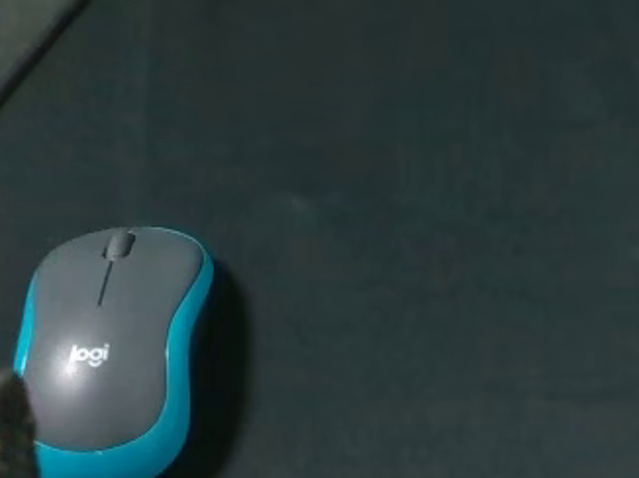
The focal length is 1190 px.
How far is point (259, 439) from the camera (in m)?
0.38
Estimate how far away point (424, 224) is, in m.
0.44
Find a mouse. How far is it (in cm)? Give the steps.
Pixel: (118, 353)
Edges: (15, 345), (191, 373)
Span in pixels = sqrt((191 - 15)^2 + (373 - 345)^2) = 178 px
Physical span: about 5.5 cm
Depth = focal length * physical span / span in pixels = 1190 * 5.5 / 178 = 36.8 cm
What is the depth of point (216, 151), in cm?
46.0
